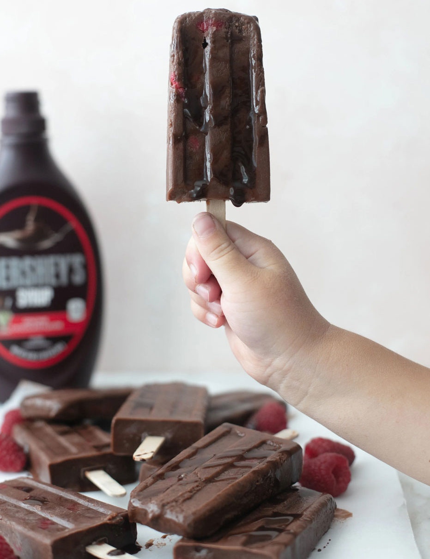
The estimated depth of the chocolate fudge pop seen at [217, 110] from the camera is 467 mm.
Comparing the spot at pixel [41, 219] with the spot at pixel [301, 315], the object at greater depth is the spot at pixel [41, 219].
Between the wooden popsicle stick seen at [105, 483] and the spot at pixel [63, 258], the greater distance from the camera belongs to the spot at pixel [63, 258].
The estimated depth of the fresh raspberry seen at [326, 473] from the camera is 499 mm.
